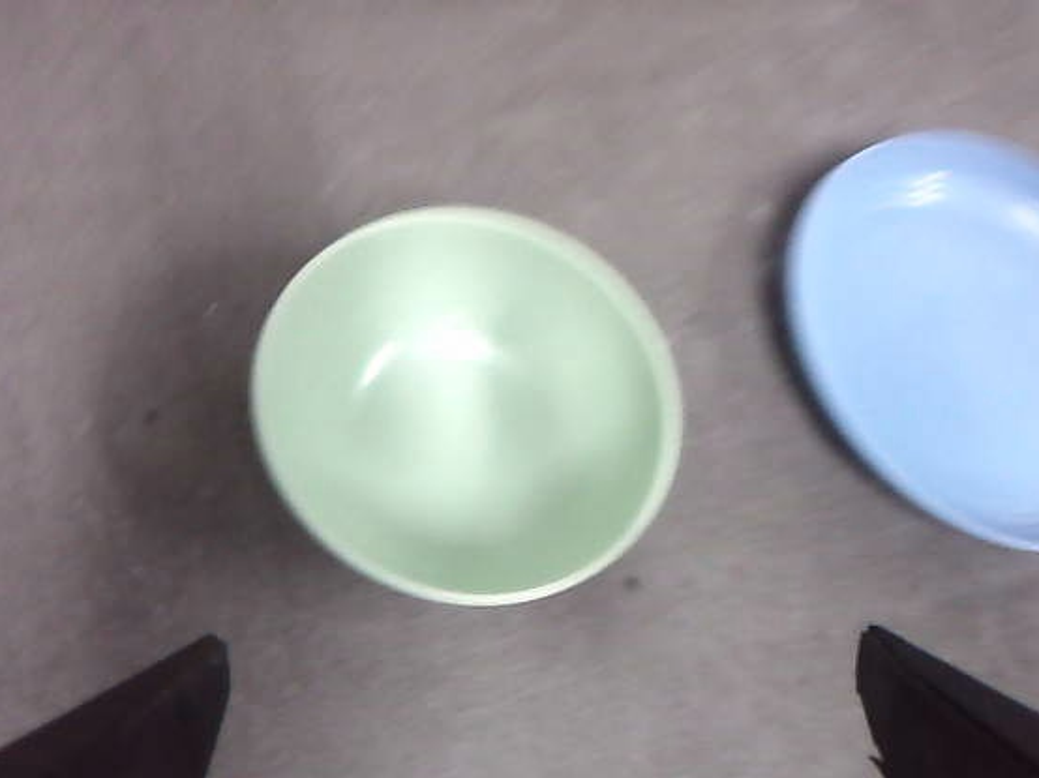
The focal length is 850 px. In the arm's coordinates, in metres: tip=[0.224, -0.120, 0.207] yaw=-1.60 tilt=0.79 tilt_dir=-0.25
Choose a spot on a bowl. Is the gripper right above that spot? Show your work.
Bowl: pixel (469, 402)
Where the gripper would land: (433, 751)
Gap right in the image: about 0.007 m
Gap up in the image: about 0.130 m
Image right, in the arm's axes = (cos(yaw), sin(yaw)) = (cos(-1.60), sin(-1.60)) = (-0.029, -1.000)
Image up, in the arm's axes = (-sin(yaw), cos(yaw)) = (1.000, -0.029)
Move = gap right * image right + gap up * image up = 0.007 * (-0.029, -1.000) + 0.130 * (1.000, -0.029) = (0.130, -0.011) m
New position = tip + move = (0.224, -0.120) + (0.130, -0.011) = (0.354, -0.131) m
Length of the move = sqrt(0.130^2 + (-0.011)^2) = 0.130 m
Lined up (within 0.02 m)? 0.130 >= 0.02, so no
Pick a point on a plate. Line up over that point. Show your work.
Plate: pixel (974, 340)
Where the gripper would land: (433, 751)
Gap right in the image: about 0.238 m
Gap up in the image: about 0.181 m
Image right, in the arm's axes = (cos(yaw), sin(yaw)) = (cos(-1.60), sin(-1.60)) = (-0.029, -1.000)
Image up, in the arm's axes = (-sin(yaw), cos(yaw)) = (1.000, -0.029)
Move = gap right * image right + gap up * image up = 0.238 * (-0.029, -1.000) + 0.181 * (1.000, -0.029) = (0.174, -0.243) m
New position = tip + move = (0.224, -0.120) + (0.174, -0.243) = (0.398, -0.363) m
Length of the move = sqrt(0.174^2 + (-0.243)^2) = 0.299 m
Already lined up (within 0.02 m)? 0.299 >= 0.02, so no
